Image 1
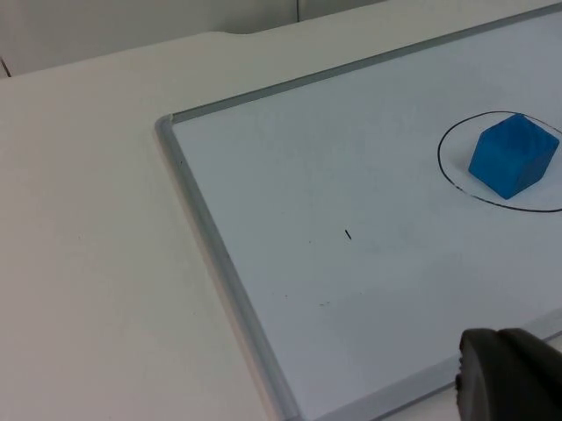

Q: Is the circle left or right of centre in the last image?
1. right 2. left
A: 1
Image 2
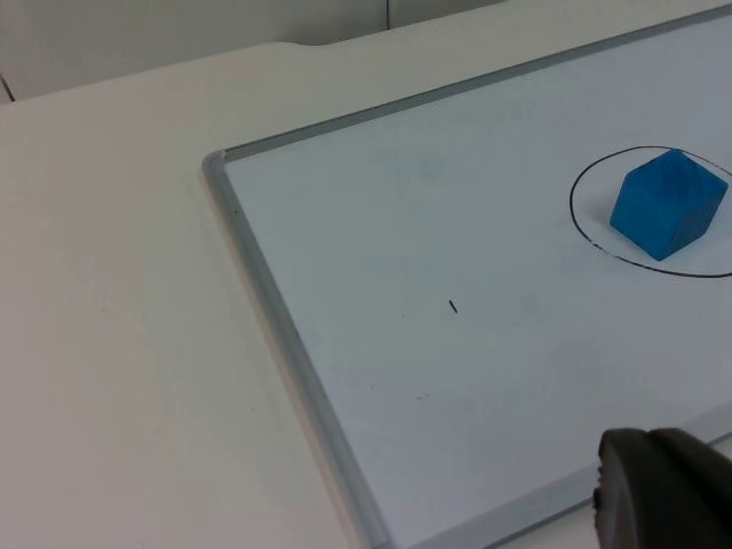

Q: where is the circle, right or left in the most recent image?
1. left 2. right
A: 2
